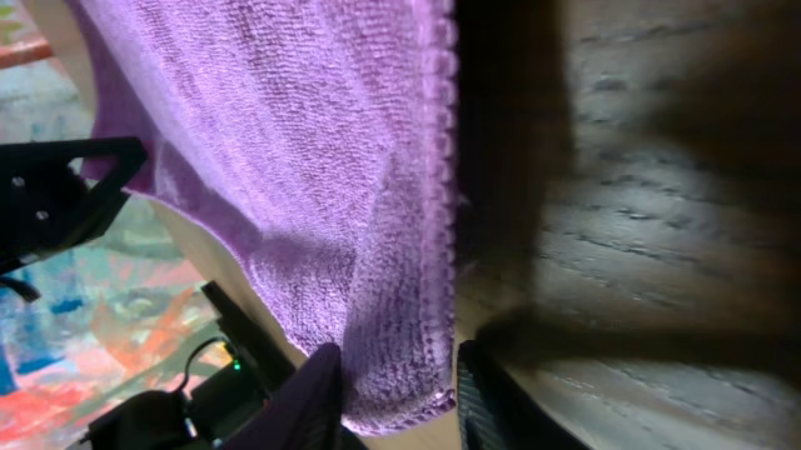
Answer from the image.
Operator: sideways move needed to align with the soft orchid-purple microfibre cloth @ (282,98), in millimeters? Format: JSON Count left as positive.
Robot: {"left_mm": 26}
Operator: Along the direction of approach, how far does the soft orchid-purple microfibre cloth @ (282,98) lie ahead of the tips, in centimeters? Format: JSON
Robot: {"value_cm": 2.4}
